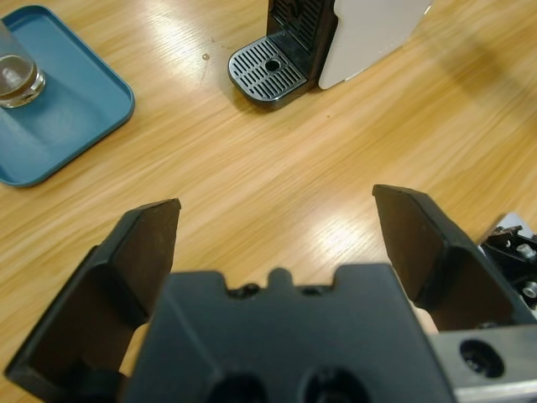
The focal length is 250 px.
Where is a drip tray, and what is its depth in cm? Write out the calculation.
Position in the image: (263, 73)
Edges: (241, 49), (284, 96)
Size in the image = sqrt((284 - 241)^2 + (96 - 49)^2) = 64 px
Physical size: about 8.2 cm
Depth = focal length * physical size / size in the image = 250 * 8.2 / 64 = 32.0 cm
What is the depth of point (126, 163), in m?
0.282
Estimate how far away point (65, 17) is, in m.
0.323
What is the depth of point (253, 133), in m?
0.309
